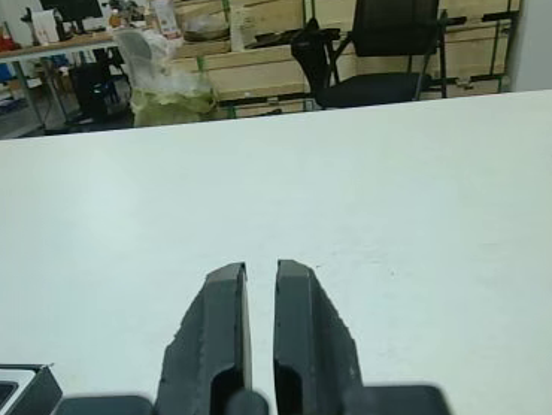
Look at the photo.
Q: Please report the distance between the lens and point 63,32. A rough figure will do.
A: 3.6 metres
Q: Can you estimate how far point 96,227 is from point 223,30? A rough figure will do.
A: 2.8 metres
Q: Is point 96,227 farther from the camera than point 196,15?
A: nope
Q: ok so point 26,259 and point 223,30, which one is further away from the camera in this shot
A: point 223,30
Q: What is the distance between the camera and point 199,196? A rough figure will do.
A: 0.4 metres
